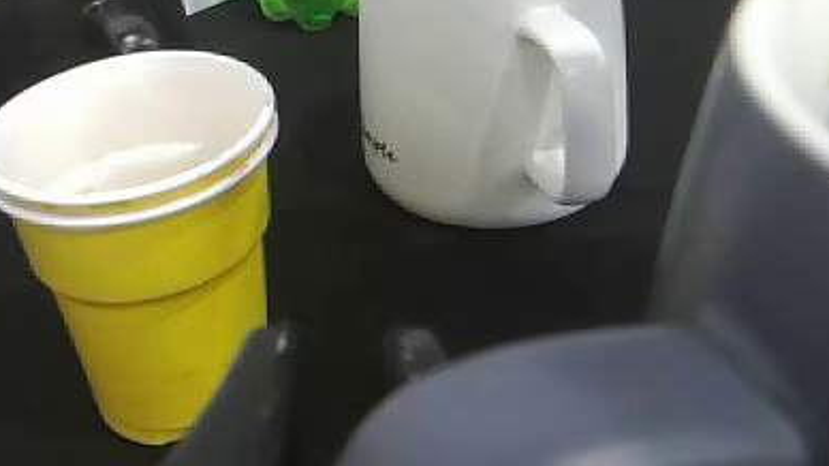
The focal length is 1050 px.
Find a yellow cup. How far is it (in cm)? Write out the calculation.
Location: (137, 246)
Endpoints: (50, 291), (268, 177)
Apparent size = sqrt((268 - 50)**2 + (291 - 177)**2) = 246 px
Physical size ~ 5.8 cm
Distance = focal length * physical size / apparent size = 1050 * 5.8 / 246 = 24.8 cm
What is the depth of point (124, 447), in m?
0.27
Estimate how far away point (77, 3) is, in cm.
35.1
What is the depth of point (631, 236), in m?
0.33
